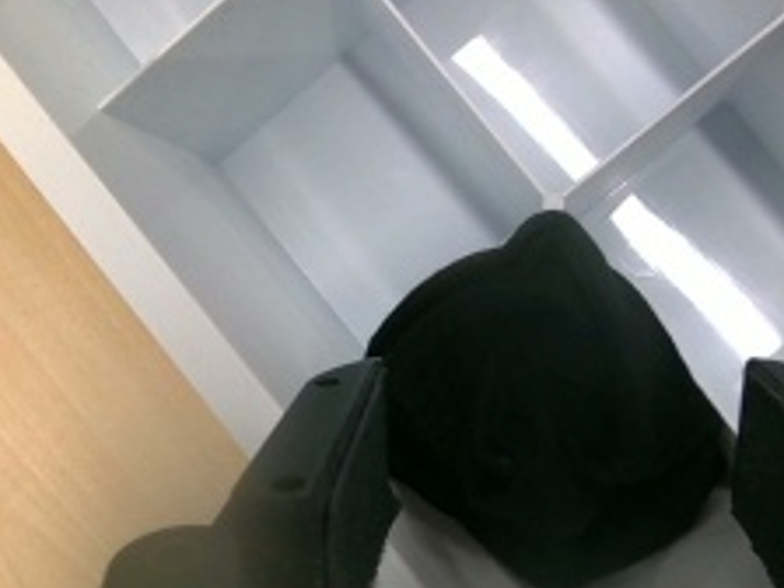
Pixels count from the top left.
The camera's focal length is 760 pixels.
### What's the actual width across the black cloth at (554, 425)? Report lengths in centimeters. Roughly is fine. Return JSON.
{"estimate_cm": 5}

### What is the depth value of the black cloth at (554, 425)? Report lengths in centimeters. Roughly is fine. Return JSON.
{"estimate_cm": 14}

